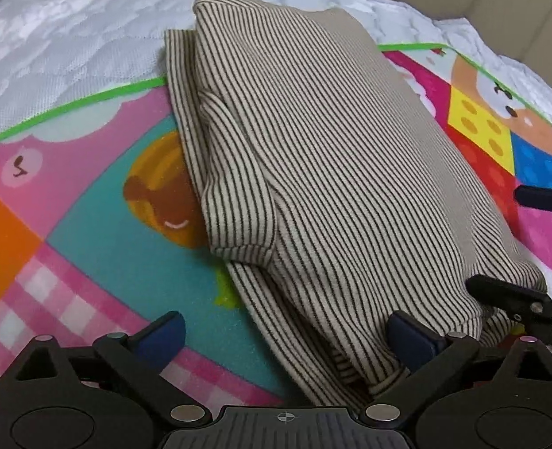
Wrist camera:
I'd like to know which is nearer the camera: the white quilted cover @ x=40, y=33 or the spot at pixel x=321, y=74.
A: the white quilted cover @ x=40, y=33
B: the spot at pixel x=321, y=74
B
I'd like to know which is nearer the camera: the colourful play mat @ x=62, y=219 or the spot at pixel x=397, y=133.
A: the colourful play mat @ x=62, y=219
B: the spot at pixel x=397, y=133
A
I'd like to know which is nearer the camera: the spot at pixel x=415, y=104 or the spot at pixel x=183, y=262.
A: the spot at pixel x=183, y=262
B: the spot at pixel x=415, y=104
A
I'd like to know which is nearer the camera: the spot at pixel x=266, y=388 or the spot at pixel x=541, y=239.
A: the spot at pixel x=541, y=239
B: the spot at pixel x=266, y=388
B
